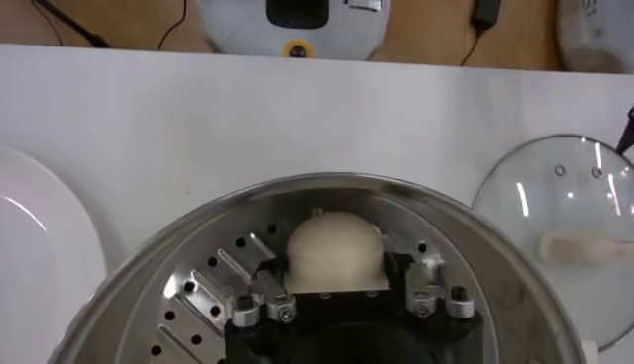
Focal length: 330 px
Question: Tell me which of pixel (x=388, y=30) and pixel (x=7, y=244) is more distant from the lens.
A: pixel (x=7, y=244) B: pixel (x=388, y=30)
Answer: B

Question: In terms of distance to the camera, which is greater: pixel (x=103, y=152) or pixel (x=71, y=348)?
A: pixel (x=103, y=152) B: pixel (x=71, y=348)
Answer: A

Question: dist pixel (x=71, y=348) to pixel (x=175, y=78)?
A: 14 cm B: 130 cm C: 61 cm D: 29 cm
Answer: D

